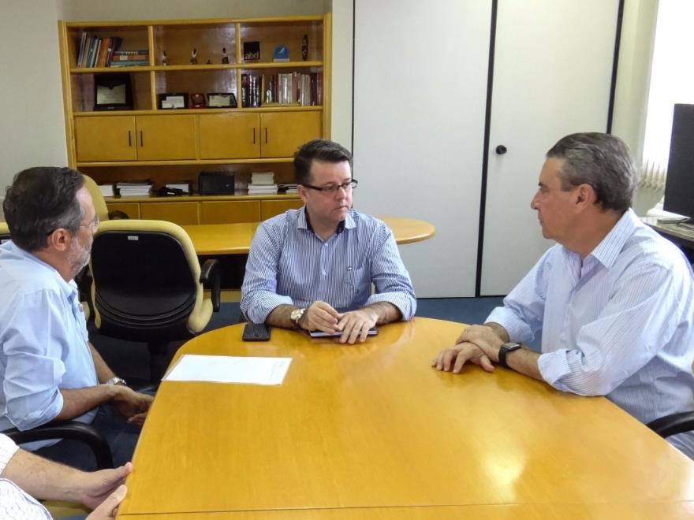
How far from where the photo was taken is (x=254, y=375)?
1.54 meters

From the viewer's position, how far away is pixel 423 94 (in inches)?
178

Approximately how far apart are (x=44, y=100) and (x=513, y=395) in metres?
4.70

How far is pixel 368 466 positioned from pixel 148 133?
434 centimetres

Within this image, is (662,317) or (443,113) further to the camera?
(443,113)

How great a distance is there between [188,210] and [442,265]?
211 centimetres

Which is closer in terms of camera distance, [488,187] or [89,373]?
[89,373]

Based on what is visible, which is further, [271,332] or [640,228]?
[271,332]

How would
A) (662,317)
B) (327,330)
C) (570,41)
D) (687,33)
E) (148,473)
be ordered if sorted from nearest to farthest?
(148,473) → (662,317) → (327,330) → (687,33) → (570,41)

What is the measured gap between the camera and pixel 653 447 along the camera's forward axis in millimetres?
1208

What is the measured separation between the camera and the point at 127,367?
3.48m

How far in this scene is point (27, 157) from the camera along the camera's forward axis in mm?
4946

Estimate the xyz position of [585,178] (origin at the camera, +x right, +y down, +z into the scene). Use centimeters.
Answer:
(60, -21, 155)

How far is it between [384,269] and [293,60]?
3.38 meters

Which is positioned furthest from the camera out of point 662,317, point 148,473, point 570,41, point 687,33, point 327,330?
point 570,41

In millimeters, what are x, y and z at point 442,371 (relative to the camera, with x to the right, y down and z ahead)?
(245, 288, 1579)

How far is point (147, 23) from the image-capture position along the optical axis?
468 cm

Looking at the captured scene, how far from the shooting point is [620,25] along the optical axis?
4.48 metres

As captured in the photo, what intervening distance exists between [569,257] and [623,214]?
19 centimetres

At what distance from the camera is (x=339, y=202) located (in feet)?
7.21

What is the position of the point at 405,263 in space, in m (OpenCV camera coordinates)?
(0.46, 0.03, 4.79)

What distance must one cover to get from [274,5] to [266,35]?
0.26 m

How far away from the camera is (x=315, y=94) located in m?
5.01
